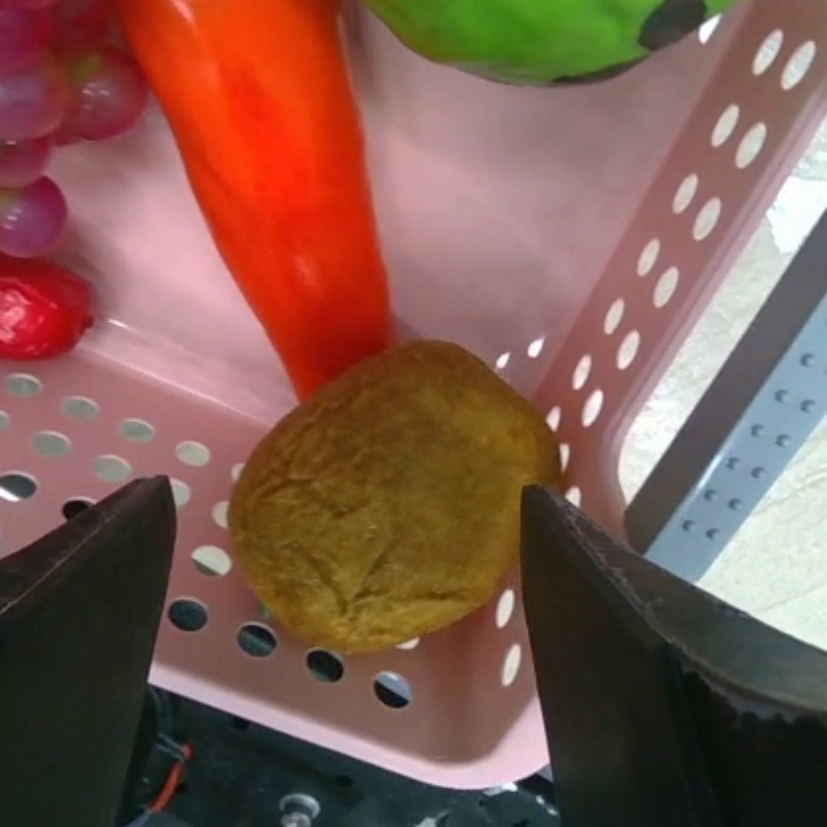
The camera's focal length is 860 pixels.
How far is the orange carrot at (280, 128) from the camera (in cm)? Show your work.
Real size ≈ 3.6 cm
Edges: (187, 168), (352, 98)
Size in pixels = √((352 - 187)² + (168 - 98)²) = 179 px
Distance = focal length · real size / size in pixels = 860 · 3.6 / 179 = 17.3 cm
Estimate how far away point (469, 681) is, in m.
0.179
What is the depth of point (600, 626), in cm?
9.4
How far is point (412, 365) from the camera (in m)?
0.165
